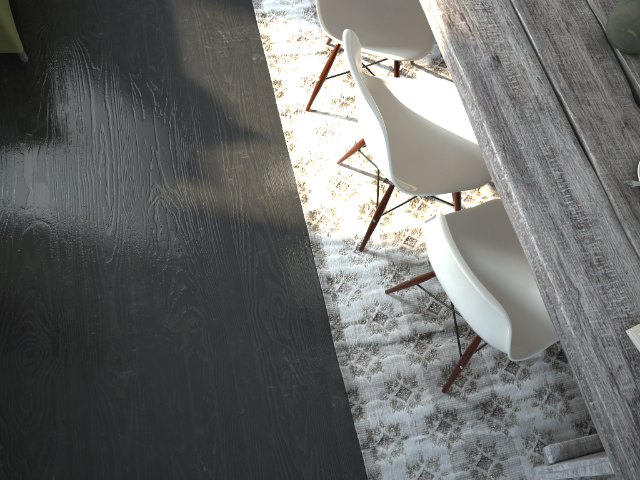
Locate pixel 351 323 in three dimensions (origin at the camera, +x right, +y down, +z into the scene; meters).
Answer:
(0.11, 0.29, 1.94)

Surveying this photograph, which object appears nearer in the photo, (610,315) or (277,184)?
(610,315)

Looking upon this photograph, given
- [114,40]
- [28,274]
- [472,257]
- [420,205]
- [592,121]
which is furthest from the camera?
[114,40]

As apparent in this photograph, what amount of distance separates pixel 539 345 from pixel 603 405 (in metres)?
0.40

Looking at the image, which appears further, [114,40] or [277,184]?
[114,40]

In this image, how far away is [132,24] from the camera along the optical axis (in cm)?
245

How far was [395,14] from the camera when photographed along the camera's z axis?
204 centimetres

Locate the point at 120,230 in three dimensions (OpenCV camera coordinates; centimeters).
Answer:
(-73, -4, 202)

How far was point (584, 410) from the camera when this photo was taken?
6.11 ft

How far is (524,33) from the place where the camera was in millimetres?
1519

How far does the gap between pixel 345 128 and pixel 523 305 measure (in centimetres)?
108

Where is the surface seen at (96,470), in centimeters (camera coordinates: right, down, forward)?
(-68, 70, 168)

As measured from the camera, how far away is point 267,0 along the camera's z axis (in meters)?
2.57

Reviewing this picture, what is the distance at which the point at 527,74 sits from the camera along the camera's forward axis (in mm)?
1450

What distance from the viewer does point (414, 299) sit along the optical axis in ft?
6.54

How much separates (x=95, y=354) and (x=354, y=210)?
3.43 ft

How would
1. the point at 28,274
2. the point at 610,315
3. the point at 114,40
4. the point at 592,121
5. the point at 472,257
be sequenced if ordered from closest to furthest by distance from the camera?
1. the point at 610,315
2. the point at 592,121
3. the point at 472,257
4. the point at 28,274
5. the point at 114,40

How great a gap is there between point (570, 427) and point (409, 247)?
808 mm

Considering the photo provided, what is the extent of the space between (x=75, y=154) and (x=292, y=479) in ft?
4.72

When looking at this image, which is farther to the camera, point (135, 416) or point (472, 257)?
point (135, 416)

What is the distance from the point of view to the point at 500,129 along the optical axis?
137 cm

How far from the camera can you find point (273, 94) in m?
2.35

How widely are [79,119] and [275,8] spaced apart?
1.01m
